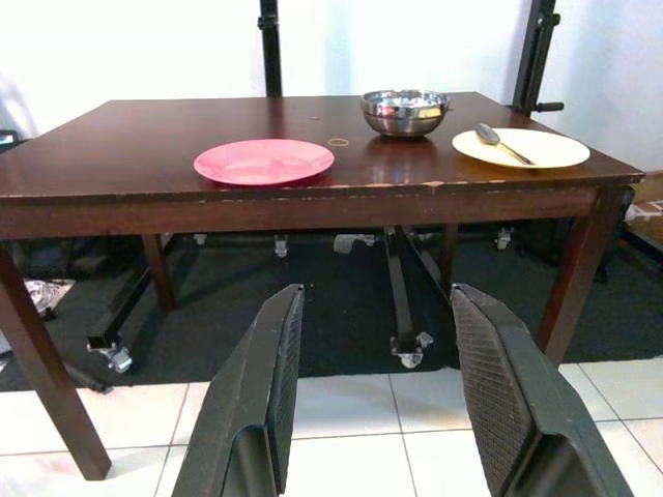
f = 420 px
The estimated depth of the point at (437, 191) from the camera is 568 mm.
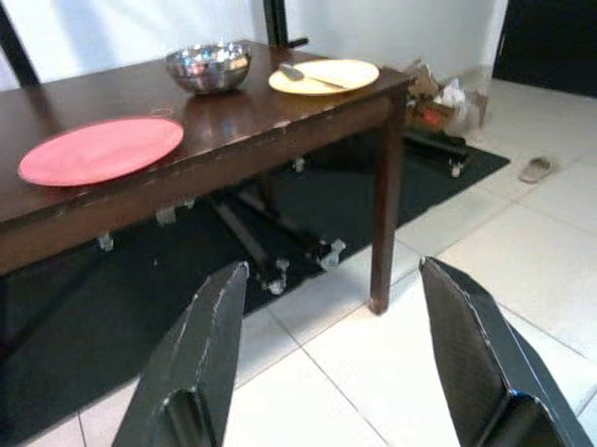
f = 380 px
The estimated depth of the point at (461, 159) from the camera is 1495 mm.
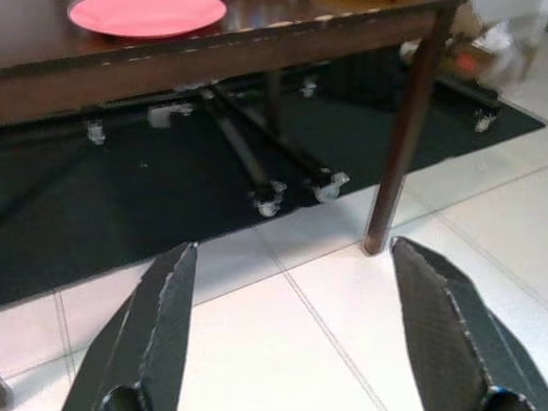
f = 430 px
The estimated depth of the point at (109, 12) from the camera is 566 mm.
